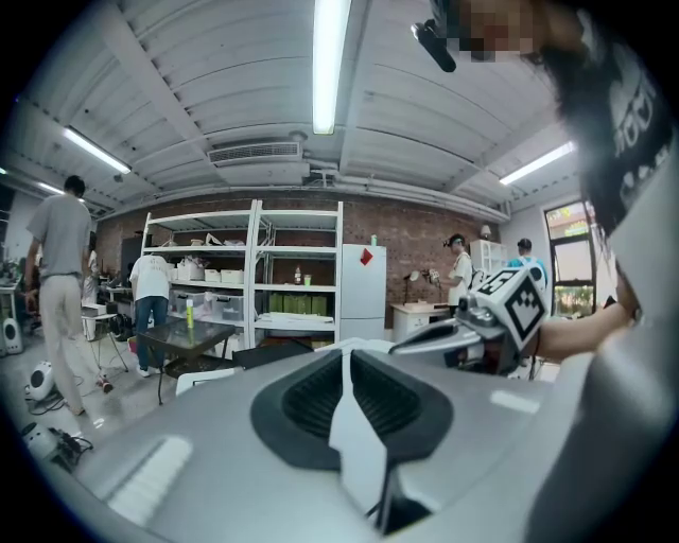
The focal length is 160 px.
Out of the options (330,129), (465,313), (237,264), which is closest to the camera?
(465,313)

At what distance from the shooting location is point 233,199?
2.314 meters

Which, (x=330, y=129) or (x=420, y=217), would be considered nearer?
(x=330, y=129)

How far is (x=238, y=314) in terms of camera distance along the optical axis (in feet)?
5.238

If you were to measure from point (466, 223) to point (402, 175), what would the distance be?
5.747 ft

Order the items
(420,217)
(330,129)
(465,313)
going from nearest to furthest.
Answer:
(465,313) < (330,129) < (420,217)

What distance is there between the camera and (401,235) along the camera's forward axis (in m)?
2.641

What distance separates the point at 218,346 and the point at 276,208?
2148 mm

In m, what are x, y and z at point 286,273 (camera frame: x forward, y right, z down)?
(2.331, -0.852, 0.032)

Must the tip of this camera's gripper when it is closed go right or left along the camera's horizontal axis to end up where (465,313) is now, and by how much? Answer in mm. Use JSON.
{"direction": "right", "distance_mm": 161}

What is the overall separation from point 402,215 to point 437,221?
767 millimetres

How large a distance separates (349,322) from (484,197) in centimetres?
384.2

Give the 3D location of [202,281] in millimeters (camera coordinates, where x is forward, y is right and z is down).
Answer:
(1602, -1751, 132)

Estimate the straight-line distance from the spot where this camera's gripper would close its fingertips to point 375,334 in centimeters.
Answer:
192.3

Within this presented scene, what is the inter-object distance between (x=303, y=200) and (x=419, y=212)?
2.072 m

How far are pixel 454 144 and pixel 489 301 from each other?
266.0cm

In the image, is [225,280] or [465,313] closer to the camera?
[465,313]

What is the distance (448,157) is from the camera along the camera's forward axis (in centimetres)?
185.5

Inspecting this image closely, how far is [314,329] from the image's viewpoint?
1.698 meters

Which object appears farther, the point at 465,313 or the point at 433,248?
the point at 433,248

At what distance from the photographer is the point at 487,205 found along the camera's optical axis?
9.462ft

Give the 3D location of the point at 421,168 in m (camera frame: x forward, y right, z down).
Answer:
(2.200, 1.278, -1.688)

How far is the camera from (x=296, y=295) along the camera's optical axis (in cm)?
194.4

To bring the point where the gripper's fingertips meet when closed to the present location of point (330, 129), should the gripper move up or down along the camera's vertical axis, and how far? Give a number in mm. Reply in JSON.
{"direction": "up", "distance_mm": 1430}

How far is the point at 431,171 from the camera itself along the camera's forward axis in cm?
224.2

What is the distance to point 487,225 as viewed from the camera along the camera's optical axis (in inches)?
115.77

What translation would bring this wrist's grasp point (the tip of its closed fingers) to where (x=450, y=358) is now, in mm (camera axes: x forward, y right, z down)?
(35, 111, 45)
